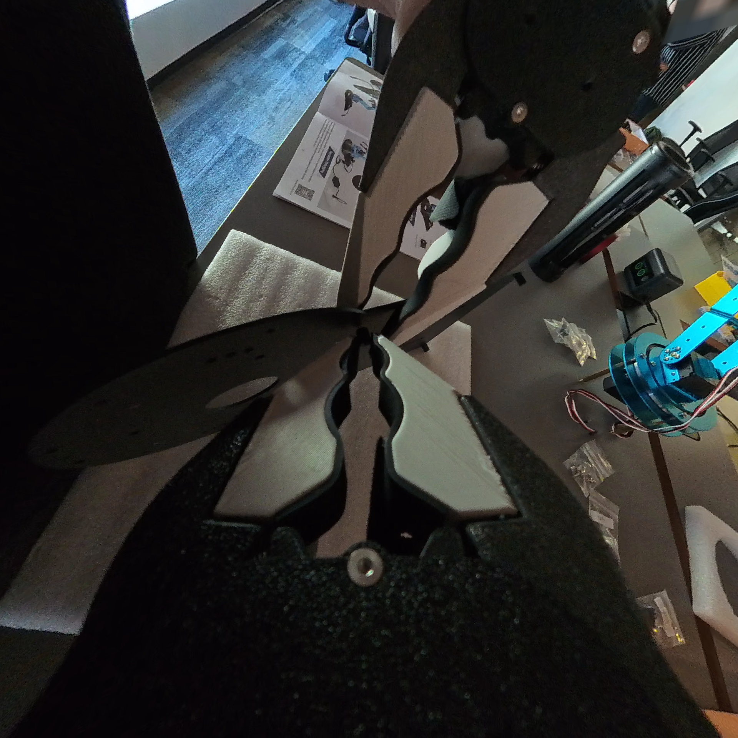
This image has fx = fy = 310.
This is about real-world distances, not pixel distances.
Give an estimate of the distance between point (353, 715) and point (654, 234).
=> 2398 mm
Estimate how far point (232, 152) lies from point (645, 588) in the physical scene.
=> 2459 mm
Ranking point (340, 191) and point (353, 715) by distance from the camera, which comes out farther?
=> point (340, 191)
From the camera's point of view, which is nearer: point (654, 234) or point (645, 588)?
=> point (645, 588)
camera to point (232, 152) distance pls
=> 1881 mm
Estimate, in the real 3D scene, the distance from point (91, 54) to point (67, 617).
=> 258 mm
